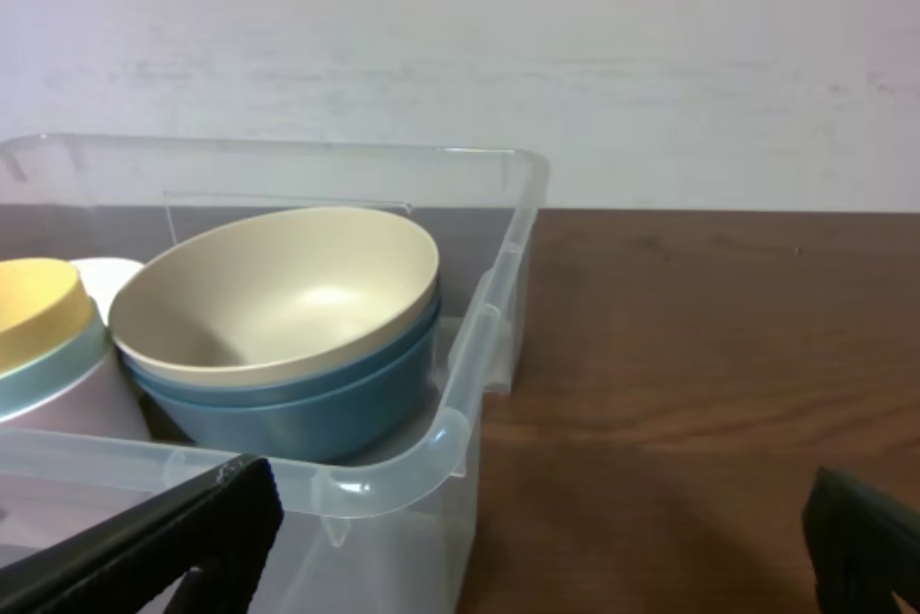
From the hand's current position, the blue bowl at pixel [317, 428] is to the left.
Along where the gripper points, the separation between its tips and the blue bowl at pixel [317, 428] is fourteen centimetres.
